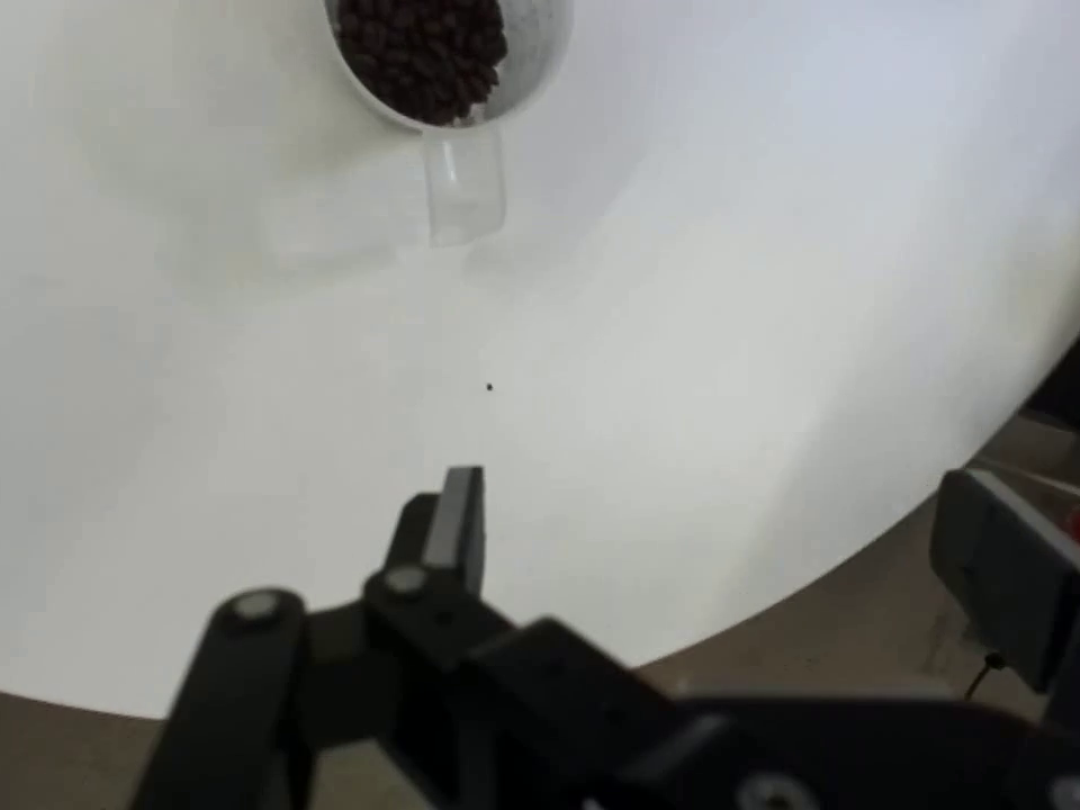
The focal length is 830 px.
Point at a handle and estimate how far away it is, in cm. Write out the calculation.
Position in the image: (457, 150)
Edge pixels: (428, 189), (503, 182)
Size in the image = sqrt((503 - 428)^2 + (189 - 182)^2) = 75 px
Physical size ≈ 3.3 cm
Depth = focal length * physical size / size in the image = 830 * 3.3 / 75 = 36.5 cm
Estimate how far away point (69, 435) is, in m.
0.34
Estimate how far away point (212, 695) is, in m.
0.09
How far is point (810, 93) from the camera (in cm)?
39.8
